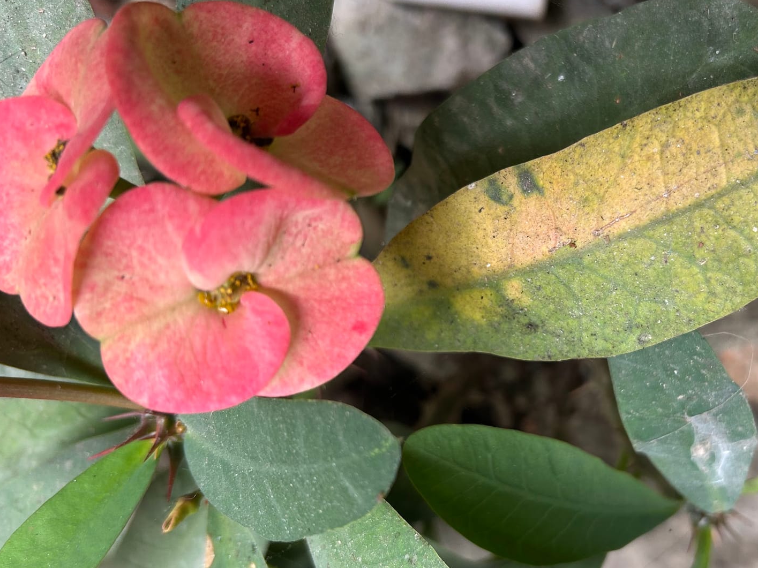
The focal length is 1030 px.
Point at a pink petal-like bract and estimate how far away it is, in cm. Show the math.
Pixel: (235, 103)
Opposite edges: (105, 36), (390, 180)
Size in pixels = √((390 − 105)² + (180 − 36)²) = 319 px
Actual size ≈ 4.3 cm
Depth = focal length × actual size / size in pixels = 1030 × 4.3 / 319 = 13.9 cm
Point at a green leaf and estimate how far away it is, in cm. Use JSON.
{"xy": [634, 227], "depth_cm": 15.2}
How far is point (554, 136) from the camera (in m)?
0.171
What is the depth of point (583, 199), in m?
0.153
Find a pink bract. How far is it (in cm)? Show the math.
Pixel: (225, 294)
Opposite edges: (77, 298), (381, 290)
Size in pixels = √((381 − 77)² + (298 − 290)²) = 304 px
Actual size ≈ 4.0 cm
Depth = focal length × actual size / size in pixels = 1030 × 4.0 / 304 = 13.6 cm
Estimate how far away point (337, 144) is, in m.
0.145
